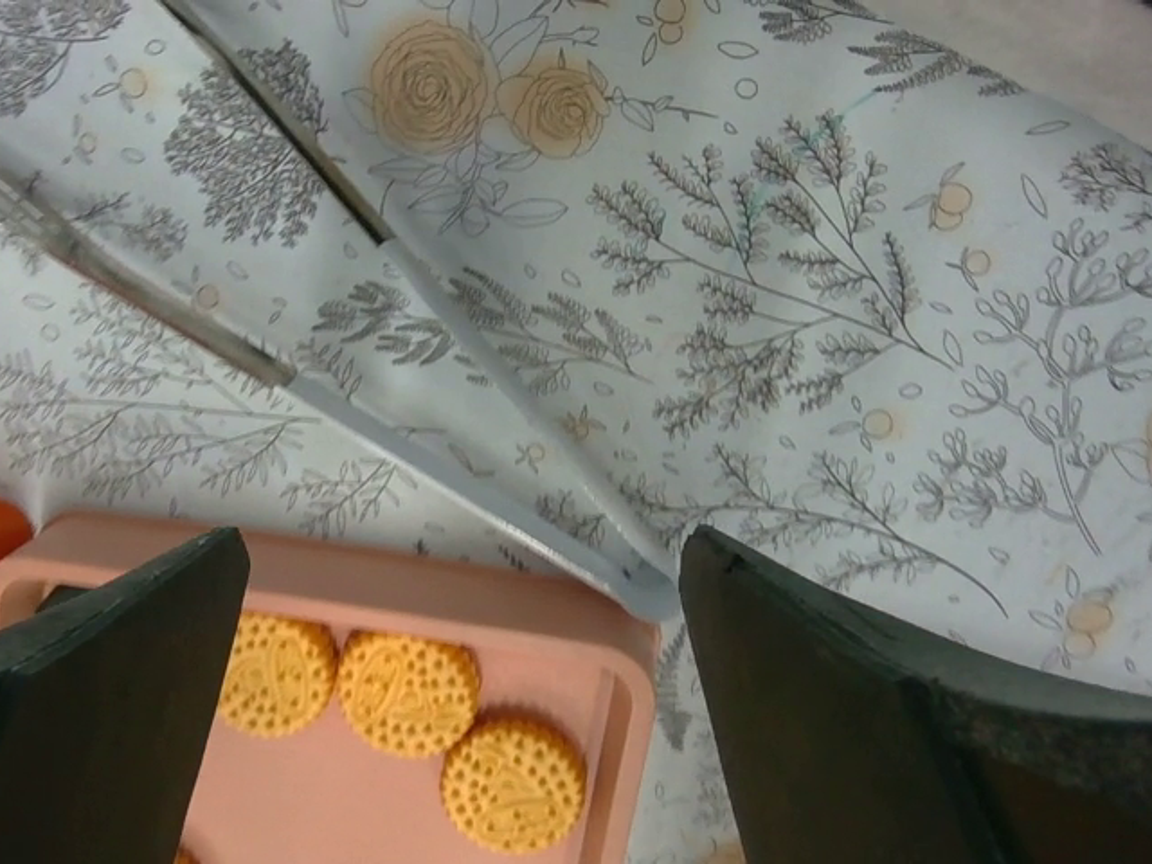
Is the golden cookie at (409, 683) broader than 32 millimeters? Yep
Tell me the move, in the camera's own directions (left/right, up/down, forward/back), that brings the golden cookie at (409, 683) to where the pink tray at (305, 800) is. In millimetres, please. Left 40 millimeters, down 52 millimeters, forward 28 millimeters
